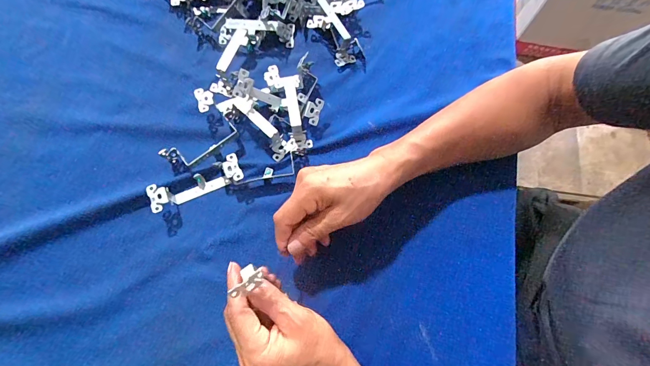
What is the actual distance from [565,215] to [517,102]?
0.751 ft

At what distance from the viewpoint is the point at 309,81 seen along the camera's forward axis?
1.360ft

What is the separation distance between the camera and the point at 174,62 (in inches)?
17.28

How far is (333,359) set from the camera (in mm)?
275

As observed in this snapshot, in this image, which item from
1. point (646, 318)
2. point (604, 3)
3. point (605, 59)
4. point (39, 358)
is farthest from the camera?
point (604, 3)

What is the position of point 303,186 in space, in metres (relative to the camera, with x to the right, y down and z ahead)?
(-0.020, 0.004, 0.304)

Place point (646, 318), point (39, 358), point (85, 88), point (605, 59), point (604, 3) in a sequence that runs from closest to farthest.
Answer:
point (646, 318) < point (605, 59) < point (39, 358) < point (85, 88) < point (604, 3)

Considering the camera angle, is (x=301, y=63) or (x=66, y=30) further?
(x=66, y=30)

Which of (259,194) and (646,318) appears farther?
(259,194)

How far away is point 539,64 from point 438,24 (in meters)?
0.169

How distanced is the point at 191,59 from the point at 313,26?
174 mm

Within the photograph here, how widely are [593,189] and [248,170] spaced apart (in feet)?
3.551

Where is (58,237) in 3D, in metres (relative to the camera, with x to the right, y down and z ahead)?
(-0.304, 0.062, 0.362)

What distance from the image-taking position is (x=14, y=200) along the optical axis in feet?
1.214

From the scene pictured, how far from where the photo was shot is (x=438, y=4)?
18.74 inches

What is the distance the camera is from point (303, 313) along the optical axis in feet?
0.919

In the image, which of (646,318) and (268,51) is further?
(268,51)

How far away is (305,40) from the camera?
0.444 metres

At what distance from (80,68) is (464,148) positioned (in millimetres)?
505

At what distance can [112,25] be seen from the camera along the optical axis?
45.1 centimetres

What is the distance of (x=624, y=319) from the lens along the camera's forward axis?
0.766 feet

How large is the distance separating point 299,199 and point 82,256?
265 millimetres

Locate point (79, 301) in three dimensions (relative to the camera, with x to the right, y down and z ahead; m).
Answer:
(-0.270, 0.130, 0.348)
